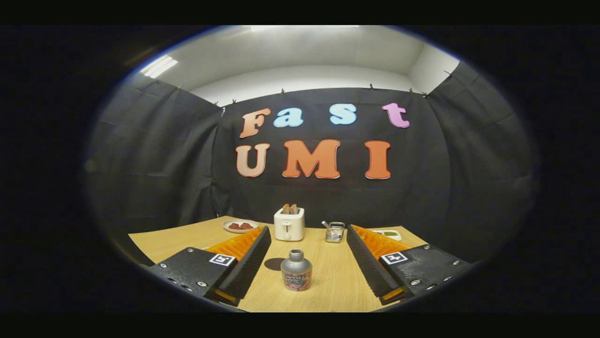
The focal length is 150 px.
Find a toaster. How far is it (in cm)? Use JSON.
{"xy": [289, 224], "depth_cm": 66.1}
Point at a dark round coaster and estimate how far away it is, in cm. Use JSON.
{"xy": [274, 264], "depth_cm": 44.6}
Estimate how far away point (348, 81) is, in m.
1.246
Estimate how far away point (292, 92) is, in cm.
105.0
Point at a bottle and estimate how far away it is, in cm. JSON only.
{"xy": [296, 271], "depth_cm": 28.1}
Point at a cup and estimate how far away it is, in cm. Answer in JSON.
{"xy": [334, 232], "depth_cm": 66.2}
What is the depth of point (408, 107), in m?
0.852
